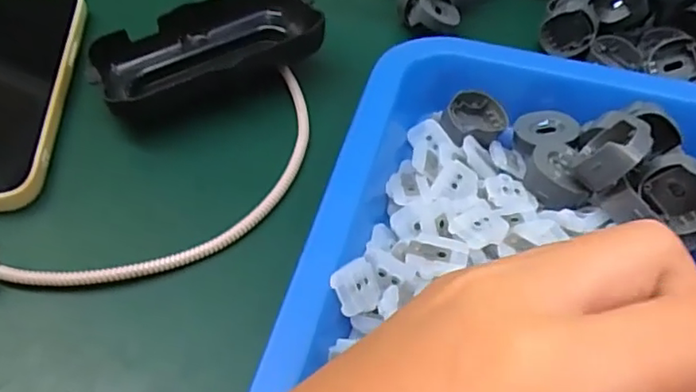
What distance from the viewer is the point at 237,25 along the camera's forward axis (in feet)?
1.026

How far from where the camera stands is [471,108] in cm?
28.8

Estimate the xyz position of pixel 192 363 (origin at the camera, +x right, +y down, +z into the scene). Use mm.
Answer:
(-55, 59, 213)

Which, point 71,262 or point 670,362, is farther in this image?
point 71,262

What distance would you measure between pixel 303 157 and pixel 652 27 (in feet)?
0.690

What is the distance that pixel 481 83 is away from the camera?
29.0cm

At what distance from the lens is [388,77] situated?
266 mm

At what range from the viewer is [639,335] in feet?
0.356

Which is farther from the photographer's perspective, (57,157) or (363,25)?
(363,25)

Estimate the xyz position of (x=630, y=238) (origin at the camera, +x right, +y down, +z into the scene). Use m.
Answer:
(0.062, 0.009, 0.136)

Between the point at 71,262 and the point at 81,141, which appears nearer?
the point at 71,262

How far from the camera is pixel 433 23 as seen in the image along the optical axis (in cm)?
32.4

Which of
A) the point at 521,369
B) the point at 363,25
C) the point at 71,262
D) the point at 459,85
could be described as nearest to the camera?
the point at 521,369

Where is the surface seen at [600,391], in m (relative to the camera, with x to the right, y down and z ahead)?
(0.043, 0.033, 0.105)

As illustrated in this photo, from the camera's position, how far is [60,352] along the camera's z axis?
0.207 meters

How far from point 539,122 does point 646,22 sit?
0.116 meters

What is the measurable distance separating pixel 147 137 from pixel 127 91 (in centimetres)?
2.8

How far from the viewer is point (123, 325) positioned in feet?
0.710

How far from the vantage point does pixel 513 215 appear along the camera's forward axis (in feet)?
0.789

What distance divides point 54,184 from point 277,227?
9.7cm

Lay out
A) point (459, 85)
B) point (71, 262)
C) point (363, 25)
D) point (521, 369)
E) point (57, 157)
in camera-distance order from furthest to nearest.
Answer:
point (363, 25)
point (459, 85)
point (57, 157)
point (71, 262)
point (521, 369)

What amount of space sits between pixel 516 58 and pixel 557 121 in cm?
3.6
